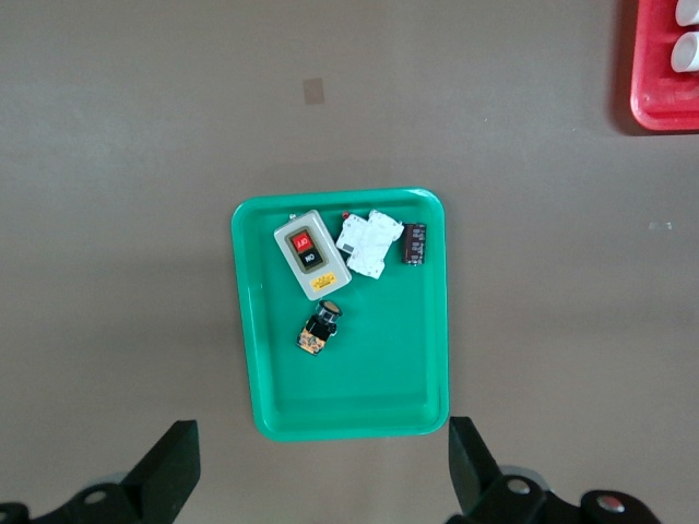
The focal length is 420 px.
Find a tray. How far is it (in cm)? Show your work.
Location: (377, 382)
Edges: (336, 192), (350, 437)
Span in pixels = sqrt((350 - 336)^2 + (437 - 192)^2) = 245 px
True span: about 33.3 cm
Depth = focal length * true span / span in pixels = 420 * 33.3 / 245 = 57.1 cm
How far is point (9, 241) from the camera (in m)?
0.560
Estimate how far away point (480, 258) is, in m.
0.560
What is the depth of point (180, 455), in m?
0.135
